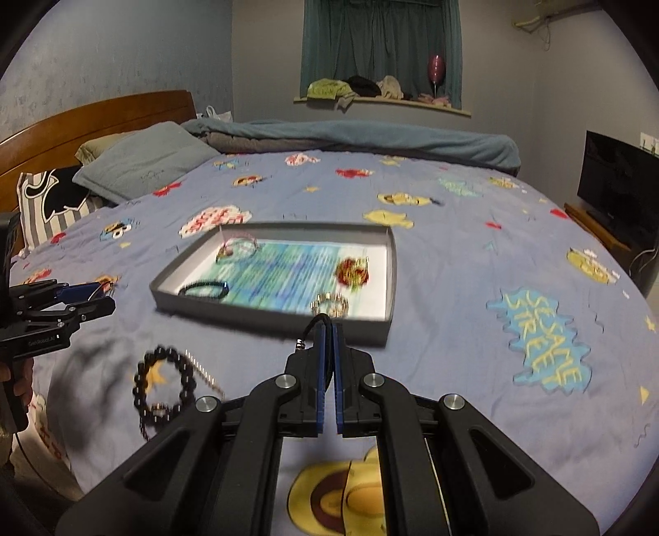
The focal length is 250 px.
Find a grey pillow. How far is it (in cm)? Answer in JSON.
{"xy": [147, 161], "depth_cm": 79.6}
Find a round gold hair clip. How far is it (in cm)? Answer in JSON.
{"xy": [335, 302], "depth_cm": 28.0}
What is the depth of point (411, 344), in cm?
22.2
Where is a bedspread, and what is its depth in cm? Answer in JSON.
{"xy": [515, 313], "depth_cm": 23.7}
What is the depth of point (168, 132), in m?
0.98
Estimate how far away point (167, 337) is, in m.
0.24
